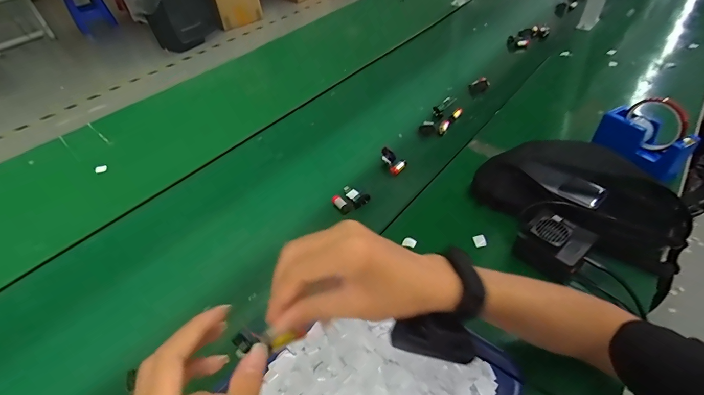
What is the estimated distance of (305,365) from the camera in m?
0.410

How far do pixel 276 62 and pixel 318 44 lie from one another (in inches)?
5.80

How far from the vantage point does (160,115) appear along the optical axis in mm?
1006

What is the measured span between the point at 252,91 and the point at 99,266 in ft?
2.205

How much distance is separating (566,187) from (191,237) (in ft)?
2.325

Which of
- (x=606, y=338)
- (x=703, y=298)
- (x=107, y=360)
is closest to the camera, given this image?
(x=606, y=338)

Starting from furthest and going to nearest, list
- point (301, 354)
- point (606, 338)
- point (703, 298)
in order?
point (703, 298), point (301, 354), point (606, 338)

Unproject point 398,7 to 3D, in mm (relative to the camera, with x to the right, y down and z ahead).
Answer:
(205, -842, 1517)

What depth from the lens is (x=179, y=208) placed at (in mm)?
721

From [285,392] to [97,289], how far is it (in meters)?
0.436

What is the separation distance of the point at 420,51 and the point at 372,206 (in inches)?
45.44

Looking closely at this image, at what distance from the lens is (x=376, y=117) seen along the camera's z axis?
96.1 cm

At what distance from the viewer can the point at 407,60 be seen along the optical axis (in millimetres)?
849

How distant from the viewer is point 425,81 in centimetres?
86.3

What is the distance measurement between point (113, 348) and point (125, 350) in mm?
18

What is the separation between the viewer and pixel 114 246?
64.7 cm

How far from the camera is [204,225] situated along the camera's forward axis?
742 mm

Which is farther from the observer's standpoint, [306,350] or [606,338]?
[306,350]

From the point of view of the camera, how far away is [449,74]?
1573mm

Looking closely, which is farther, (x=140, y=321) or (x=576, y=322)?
(x=140, y=321)

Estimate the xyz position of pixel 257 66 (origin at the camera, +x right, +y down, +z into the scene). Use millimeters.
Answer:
(-290, -406, 1060)

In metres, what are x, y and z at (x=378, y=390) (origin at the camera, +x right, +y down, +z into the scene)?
(0.029, 0.215, 0.381)

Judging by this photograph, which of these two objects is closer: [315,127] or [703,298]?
[315,127]
